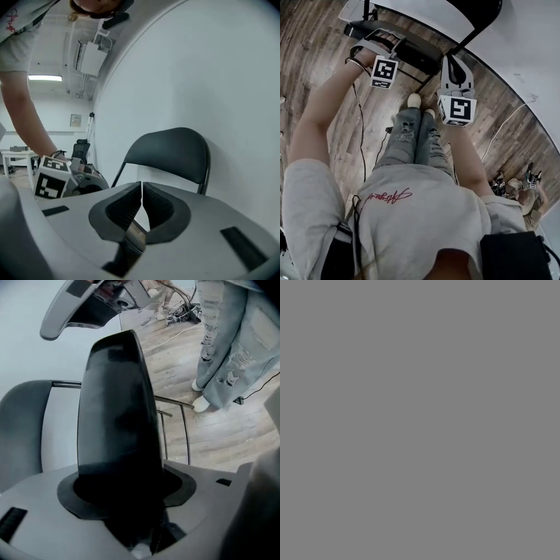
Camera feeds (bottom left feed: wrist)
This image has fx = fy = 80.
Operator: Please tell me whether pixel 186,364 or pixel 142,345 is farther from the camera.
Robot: pixel 142,345
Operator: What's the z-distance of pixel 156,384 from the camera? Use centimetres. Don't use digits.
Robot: eighty-two centimetres
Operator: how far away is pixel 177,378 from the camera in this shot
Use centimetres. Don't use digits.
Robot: seventy-two centimetres
